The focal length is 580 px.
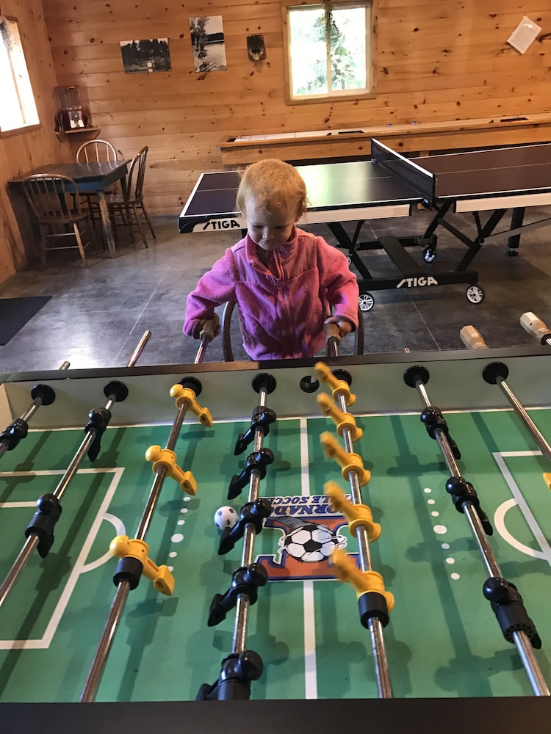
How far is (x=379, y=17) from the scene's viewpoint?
5883 mm

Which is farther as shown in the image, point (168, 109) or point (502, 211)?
point (168, 109)

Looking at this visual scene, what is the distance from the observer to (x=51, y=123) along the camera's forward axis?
6.13 metres

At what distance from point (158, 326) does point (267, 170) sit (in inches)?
93.6

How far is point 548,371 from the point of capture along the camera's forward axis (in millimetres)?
1326

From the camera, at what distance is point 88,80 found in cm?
618

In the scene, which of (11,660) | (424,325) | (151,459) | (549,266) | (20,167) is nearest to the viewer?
(11,660)

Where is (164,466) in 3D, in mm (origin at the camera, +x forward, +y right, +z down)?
(1091, -209, 188)

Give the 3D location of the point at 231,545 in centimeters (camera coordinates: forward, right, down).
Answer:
(99, -8, 31)

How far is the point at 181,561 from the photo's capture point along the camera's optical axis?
101cm

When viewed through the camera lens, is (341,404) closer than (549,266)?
Yes

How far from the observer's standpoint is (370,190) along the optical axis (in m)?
3.56

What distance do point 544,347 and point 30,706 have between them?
121cm

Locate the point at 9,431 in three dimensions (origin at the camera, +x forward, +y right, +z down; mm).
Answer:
(1262, -581, 142)

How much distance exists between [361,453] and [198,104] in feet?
19.5

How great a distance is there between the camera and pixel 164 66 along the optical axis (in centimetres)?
609

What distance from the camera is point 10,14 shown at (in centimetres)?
534

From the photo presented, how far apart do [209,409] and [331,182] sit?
2.87 meters

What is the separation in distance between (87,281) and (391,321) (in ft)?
8.53

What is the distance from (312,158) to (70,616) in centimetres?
553

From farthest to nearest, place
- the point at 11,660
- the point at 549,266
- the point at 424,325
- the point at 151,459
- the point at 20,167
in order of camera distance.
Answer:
the point at 20,167, the point at 549,266, the point at 424,325, the point at 151,459, the point at 11,660

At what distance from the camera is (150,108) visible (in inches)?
246
